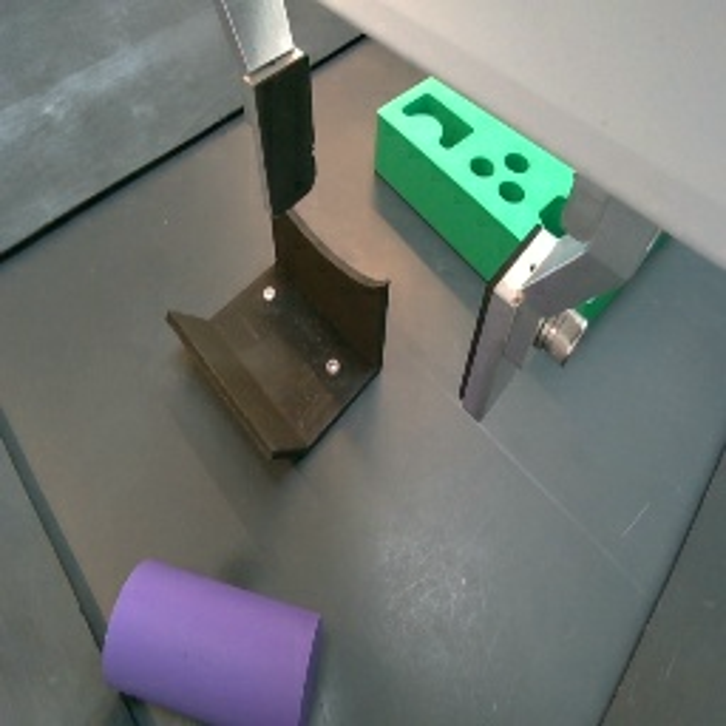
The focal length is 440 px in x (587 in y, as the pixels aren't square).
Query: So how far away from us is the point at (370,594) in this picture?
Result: About 27.0 centimetres
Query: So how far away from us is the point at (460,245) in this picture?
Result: About 39.3 centimetres
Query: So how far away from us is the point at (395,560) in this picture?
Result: About 28.0 centimetres
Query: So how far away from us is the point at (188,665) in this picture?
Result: About 20.9 centimetres
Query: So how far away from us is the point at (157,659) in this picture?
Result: About 21.1 centimetres
